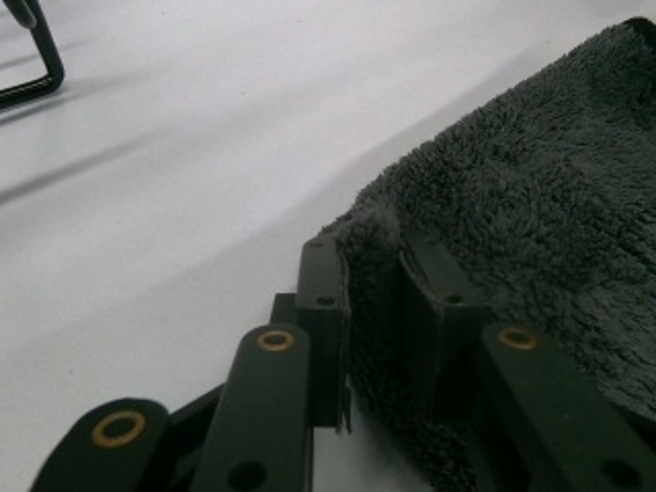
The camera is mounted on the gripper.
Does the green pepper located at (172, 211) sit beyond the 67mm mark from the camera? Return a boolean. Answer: I can't tell, because I don't see any green pepper.
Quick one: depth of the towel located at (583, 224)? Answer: ~104mm
